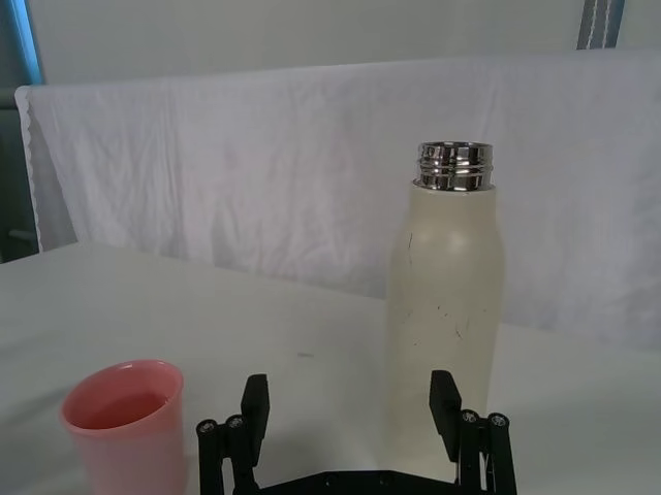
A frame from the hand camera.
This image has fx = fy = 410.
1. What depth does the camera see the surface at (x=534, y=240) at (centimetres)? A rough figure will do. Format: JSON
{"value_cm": 51}
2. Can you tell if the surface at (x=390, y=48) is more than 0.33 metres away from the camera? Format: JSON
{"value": true}
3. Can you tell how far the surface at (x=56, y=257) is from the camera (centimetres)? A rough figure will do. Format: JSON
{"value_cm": 75}
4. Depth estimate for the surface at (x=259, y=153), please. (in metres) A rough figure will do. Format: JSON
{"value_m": 0.65}
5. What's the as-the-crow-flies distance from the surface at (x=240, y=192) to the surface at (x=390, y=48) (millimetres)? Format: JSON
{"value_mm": 375}
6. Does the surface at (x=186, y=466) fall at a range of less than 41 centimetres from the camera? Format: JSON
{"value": true}
